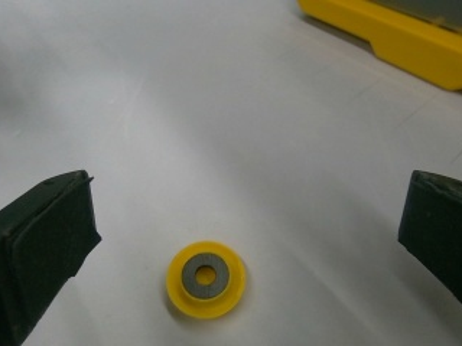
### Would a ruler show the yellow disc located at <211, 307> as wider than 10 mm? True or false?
true

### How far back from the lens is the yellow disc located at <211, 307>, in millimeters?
About 111 mm.

